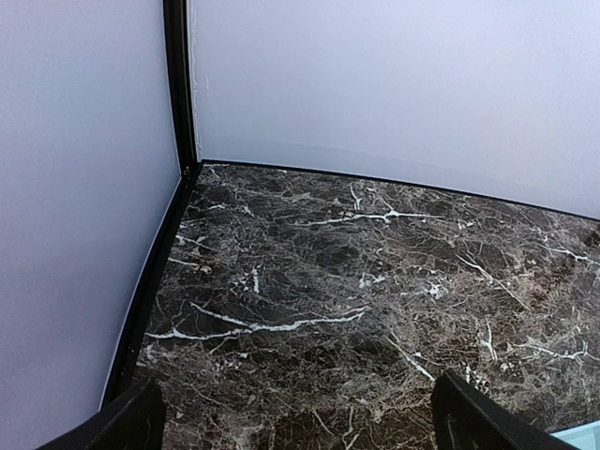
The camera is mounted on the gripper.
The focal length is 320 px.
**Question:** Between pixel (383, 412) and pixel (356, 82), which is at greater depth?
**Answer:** The farther one is pixel (356, 82).

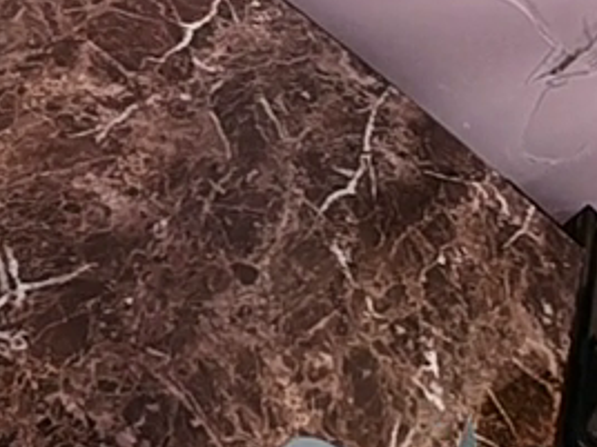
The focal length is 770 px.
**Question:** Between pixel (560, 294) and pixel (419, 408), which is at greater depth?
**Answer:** The farther one is pixel (560, 294).

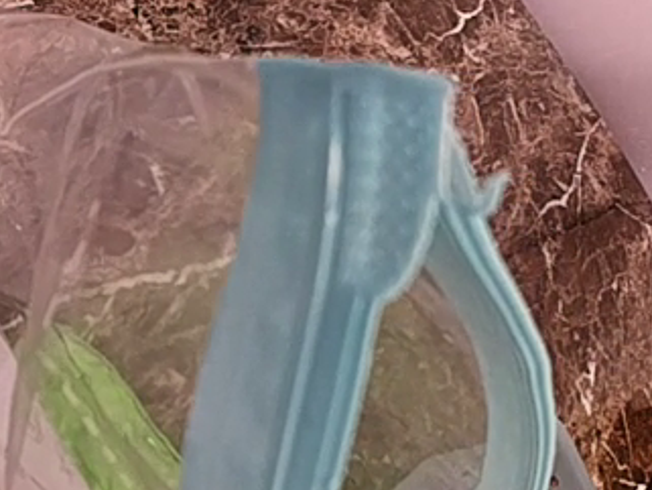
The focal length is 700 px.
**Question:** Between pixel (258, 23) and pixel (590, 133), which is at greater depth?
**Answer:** The farther one is pixel (590, 133).

